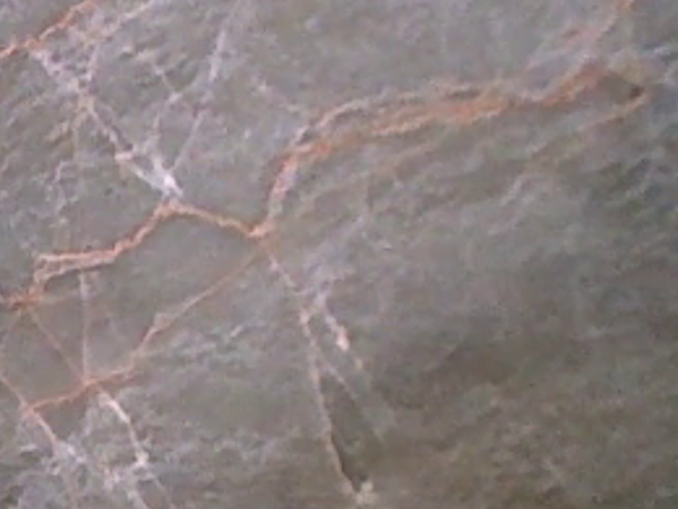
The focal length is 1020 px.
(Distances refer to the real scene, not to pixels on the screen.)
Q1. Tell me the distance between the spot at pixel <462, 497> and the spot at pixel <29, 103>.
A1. 5.0 cm

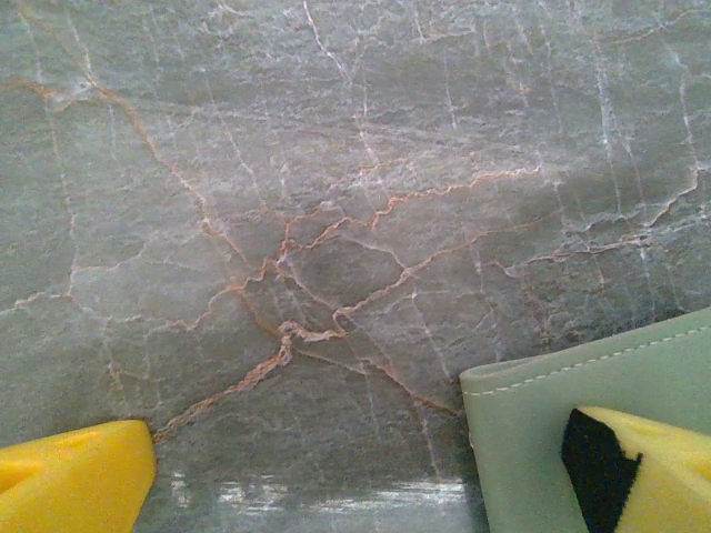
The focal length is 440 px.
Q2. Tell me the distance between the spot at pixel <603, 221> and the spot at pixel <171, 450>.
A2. 11.2 cm

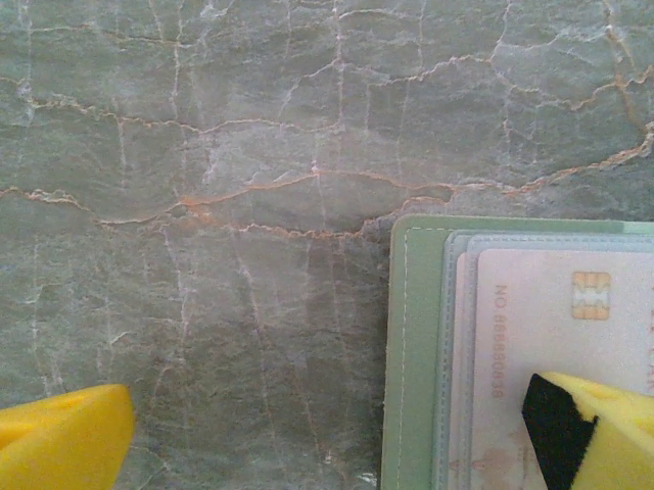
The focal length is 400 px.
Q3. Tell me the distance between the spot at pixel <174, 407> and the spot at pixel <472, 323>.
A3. 8.3 cm

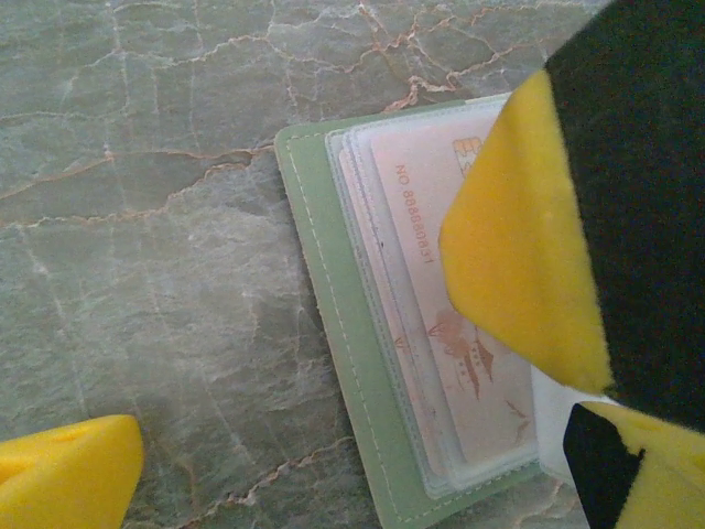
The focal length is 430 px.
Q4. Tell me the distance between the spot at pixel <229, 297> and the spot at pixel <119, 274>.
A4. 2.8 cm

